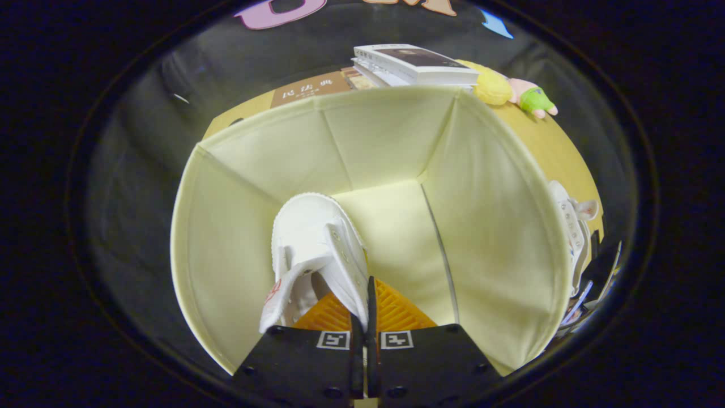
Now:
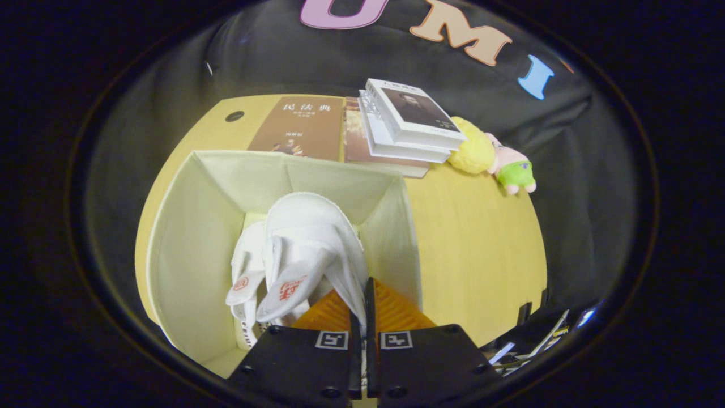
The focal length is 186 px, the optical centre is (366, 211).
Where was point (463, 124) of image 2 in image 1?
[467, 63]
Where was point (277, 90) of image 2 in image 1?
[268, 88]
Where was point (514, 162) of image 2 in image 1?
[528, 89]
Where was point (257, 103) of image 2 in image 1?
[253, 105]
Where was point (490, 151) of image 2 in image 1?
[504, 81]
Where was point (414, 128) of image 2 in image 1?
[429, 69]
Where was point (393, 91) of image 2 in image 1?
[386, 49]
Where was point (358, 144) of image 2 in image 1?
hidden
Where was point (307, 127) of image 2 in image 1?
hidden
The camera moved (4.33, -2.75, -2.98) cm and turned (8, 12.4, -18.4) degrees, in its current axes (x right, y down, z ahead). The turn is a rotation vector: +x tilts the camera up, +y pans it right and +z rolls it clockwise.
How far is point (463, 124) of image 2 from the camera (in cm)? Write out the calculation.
Same point in image 1: (467, 63)
Lens distortion: too large to triangulate
Depth by eye ≈ 39.7 cm
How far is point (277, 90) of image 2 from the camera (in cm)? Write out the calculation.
Same point in image 1: (268, 88)
Lens distortion: too large to triangulate
Depth by eye ≈ 52.5 cm
